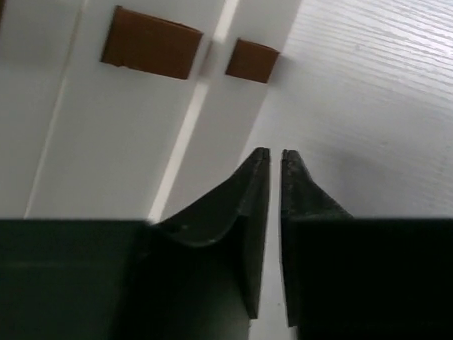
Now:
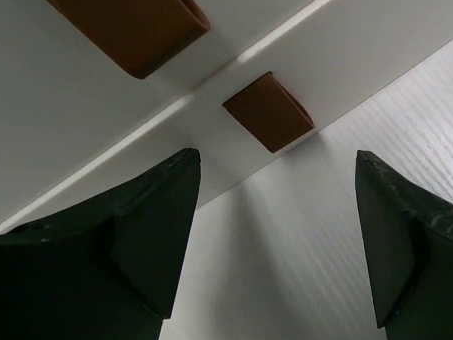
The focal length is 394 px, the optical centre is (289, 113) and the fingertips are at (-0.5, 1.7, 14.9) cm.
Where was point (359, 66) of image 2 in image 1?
out of view
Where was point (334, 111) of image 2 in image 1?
[283, 34]
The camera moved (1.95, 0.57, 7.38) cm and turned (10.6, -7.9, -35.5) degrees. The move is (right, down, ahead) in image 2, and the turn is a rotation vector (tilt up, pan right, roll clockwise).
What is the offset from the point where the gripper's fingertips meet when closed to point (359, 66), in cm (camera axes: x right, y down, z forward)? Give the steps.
In image 1: out of view, so can't triangulate
Depth ≈ 15.4 cm
Right of the camera = (x - centre x) * depth / focal length = (359 - 289) * 15.4 / 394 = 2.7 cm
Down from the camera = (y - centre y) * depth / focal length = (66 - 113) * 15.4 / 394 = -1.8 cm
From the fingertips = (right, down, depth) - fingertips = (2.7, -1.8, 15.4) - (-0.5, 1.7, 14.9) = (3.2, -3.5, 0.5) cm
Between the fingers? no
